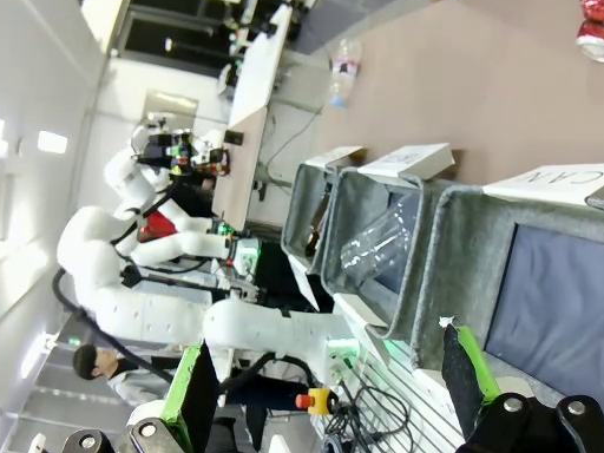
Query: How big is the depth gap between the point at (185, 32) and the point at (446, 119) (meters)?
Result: 4.05 metres
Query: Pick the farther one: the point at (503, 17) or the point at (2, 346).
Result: The point at (2, 346)
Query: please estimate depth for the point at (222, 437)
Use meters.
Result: 2.75 metres
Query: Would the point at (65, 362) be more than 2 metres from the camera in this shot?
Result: Yes
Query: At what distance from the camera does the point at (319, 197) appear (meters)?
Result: 1.06 metres
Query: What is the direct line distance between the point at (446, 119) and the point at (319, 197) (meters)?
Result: 0.47 metres
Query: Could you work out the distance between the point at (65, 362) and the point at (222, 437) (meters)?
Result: 2.35 metres
